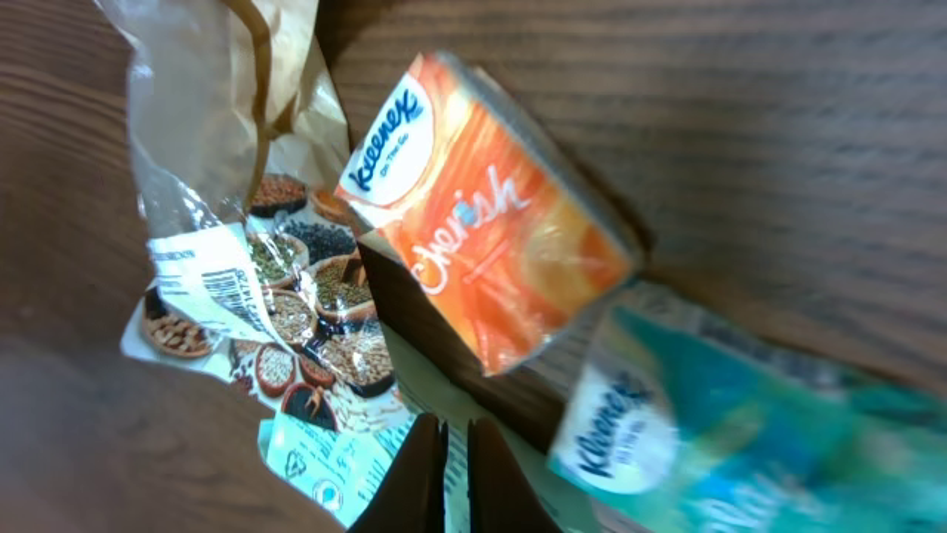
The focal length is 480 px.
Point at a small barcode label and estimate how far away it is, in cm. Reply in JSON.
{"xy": [225, 282], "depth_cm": 12.2}
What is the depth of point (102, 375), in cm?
26.7
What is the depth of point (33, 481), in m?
0.334
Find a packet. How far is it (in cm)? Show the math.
Location: (508, 237)
Opposite edges: (389, 98), (571, 316)
Apparent size = √((571 − 389)² + (316 − 98)²) = 284 px
Actual size ≈ 7.2 cm
Depth = focal length × actual size / apparent size = 480 × 7.2 / 284 = 12.2 cm
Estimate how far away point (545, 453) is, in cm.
15.1
